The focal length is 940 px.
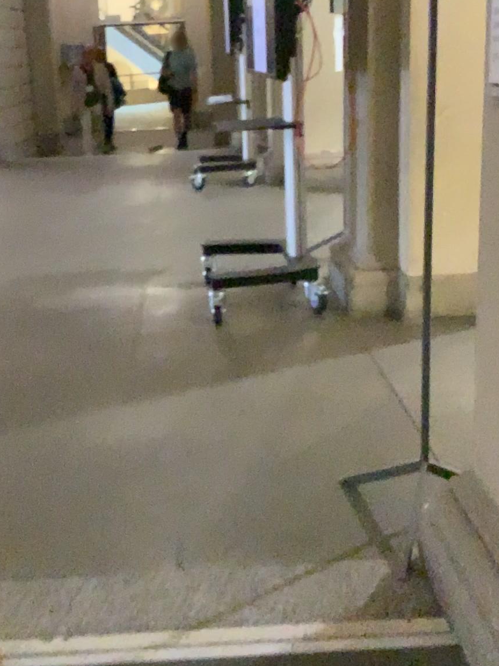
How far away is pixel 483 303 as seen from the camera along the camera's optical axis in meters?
2.12

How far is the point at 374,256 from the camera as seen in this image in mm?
4592

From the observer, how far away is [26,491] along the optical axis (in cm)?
281

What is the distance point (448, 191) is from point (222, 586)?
2.19 meters

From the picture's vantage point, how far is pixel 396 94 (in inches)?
163

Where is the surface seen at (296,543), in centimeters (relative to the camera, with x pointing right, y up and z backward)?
(12, -55, -249)

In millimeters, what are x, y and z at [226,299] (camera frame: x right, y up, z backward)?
(-113, 166, -4639)

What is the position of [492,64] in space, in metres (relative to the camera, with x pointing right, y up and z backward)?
(0.49, 0.55, -1.90)

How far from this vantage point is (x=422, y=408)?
2.59m

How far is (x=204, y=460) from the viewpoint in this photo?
298 cm

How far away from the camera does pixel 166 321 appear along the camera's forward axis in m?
4.37

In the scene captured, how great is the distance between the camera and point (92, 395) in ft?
11.7

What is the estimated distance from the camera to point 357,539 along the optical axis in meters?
2.50
